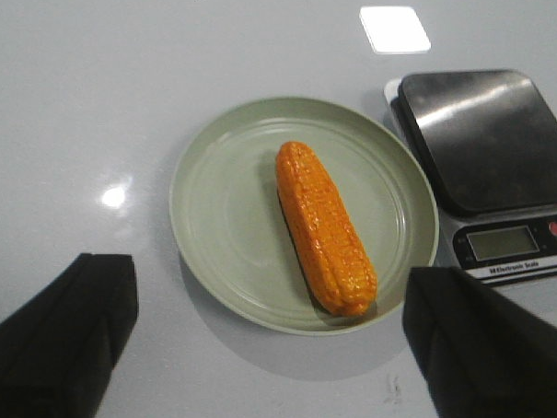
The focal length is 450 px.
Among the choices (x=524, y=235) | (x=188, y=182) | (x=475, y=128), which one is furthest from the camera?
(x=475, y=128)

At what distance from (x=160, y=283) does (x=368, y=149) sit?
0.197 metres

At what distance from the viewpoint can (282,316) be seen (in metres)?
0.299

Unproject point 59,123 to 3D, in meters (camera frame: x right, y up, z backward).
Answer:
(-0.173, 0.067, -0.356)

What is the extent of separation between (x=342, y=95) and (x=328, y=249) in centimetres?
18.6

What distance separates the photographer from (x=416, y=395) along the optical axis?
1.001 ft

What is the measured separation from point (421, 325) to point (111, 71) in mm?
369

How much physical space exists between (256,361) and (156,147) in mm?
179

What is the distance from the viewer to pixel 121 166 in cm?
34.6

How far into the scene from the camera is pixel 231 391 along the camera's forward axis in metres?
0.287

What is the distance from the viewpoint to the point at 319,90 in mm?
416

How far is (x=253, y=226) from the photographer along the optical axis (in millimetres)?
331

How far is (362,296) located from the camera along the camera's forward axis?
0.284 meters

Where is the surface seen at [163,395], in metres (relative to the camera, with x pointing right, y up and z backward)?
(-0.070, -0.112, -0.280)

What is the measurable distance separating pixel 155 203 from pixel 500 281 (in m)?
0.255

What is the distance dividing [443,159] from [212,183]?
17.9 centimetres

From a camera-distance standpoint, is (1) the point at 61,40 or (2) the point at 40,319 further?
(1) the point at 61,40

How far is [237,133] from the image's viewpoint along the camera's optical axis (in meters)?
0.360

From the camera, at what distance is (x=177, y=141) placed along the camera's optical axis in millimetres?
364

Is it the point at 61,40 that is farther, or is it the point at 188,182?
the point at 61,40

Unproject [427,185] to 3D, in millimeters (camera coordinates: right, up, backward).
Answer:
(114, 18, -347)

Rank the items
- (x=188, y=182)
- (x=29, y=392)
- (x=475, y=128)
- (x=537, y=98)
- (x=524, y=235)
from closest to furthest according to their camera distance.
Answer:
1. (x=29, y=392)
2. (x=188, y=182)
3. (x=524, y=235)
4. (x=475, y=128)
5. (x=537, y=98)

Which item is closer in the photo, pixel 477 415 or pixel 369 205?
pixel 477 415
